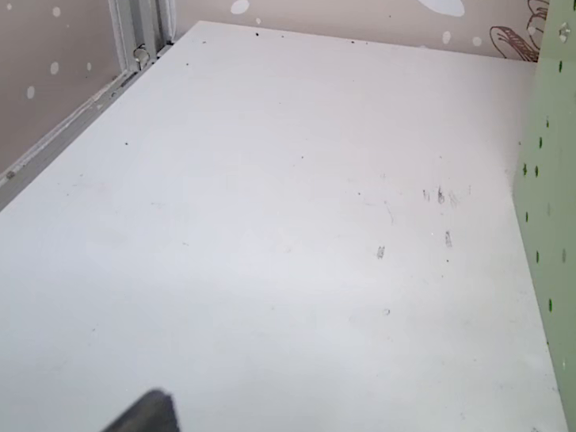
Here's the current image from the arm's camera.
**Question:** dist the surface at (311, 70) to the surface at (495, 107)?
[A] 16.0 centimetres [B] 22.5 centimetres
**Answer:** [A] 16.0 centimetres

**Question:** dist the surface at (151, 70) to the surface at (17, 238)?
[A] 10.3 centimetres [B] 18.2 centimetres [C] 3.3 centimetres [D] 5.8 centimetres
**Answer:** [B] 18.2 centimetres

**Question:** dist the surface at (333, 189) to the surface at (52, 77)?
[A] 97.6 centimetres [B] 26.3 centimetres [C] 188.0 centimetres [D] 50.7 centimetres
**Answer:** [B] 26.3 centimetres

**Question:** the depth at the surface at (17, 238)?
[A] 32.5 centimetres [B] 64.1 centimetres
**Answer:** [A] 32.5 centimetres

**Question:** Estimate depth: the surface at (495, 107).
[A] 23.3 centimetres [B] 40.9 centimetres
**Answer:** [B] 40.9 centimetres

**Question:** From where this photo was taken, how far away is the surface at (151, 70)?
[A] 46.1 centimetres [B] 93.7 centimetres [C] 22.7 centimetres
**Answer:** [A] 46.1 centimetres

